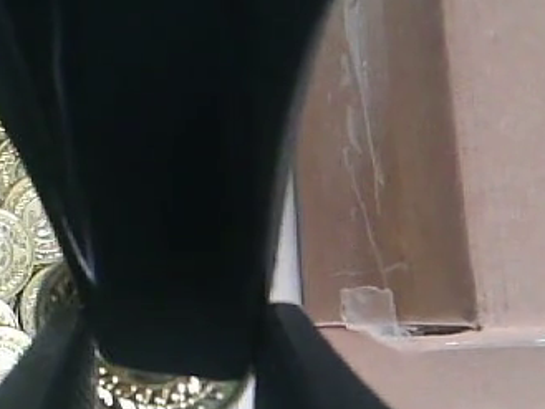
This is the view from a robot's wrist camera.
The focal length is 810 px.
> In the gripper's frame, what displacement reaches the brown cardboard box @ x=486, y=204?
right by 10.2 centimetres / down by 3.6 centimetres / forward by 13.4 centimetres
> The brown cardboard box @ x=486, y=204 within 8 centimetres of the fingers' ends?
no
